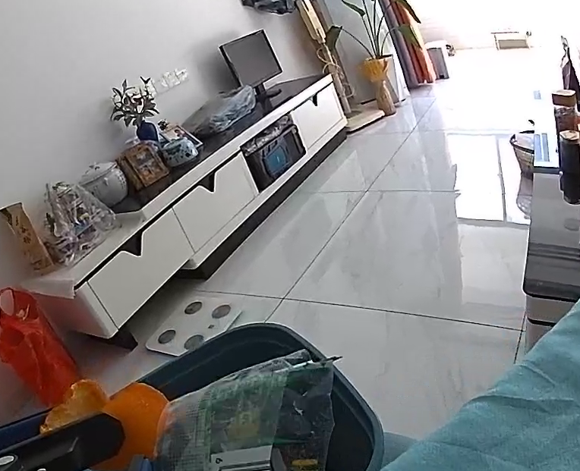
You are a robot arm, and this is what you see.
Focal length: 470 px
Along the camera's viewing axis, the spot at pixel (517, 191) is six feet out.
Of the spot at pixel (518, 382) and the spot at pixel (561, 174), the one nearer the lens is the spot at pixel (518, 382).
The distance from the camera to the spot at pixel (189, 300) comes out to six feet.
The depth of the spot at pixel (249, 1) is nine feet.
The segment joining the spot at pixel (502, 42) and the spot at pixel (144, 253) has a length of fourteen feet.
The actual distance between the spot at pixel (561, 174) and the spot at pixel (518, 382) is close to three feet.
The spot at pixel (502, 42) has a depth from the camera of thirteen feet.
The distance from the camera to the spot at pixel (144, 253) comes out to five feet.
